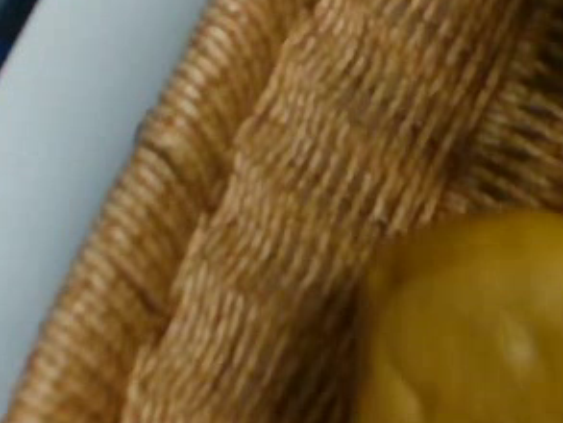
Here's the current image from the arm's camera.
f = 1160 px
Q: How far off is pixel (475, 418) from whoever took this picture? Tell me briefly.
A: Maybe 7.9 inches.
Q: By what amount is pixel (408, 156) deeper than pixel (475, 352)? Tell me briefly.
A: by 1.9 inches
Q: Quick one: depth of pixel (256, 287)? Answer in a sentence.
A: It's about 9.6 inches away.
